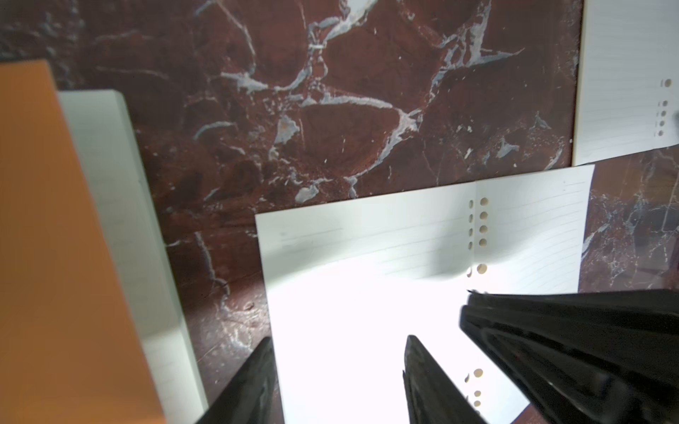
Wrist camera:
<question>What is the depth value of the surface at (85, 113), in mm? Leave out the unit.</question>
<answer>90</answer>
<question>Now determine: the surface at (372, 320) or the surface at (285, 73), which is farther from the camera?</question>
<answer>surface at (372, 320)</answer>
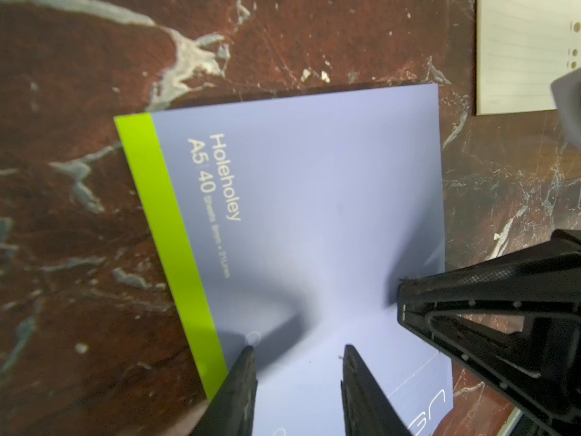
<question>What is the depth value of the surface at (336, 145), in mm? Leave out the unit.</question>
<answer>108</answer>
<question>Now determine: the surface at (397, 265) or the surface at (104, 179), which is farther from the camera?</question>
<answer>surface at (397, 265)</answer>
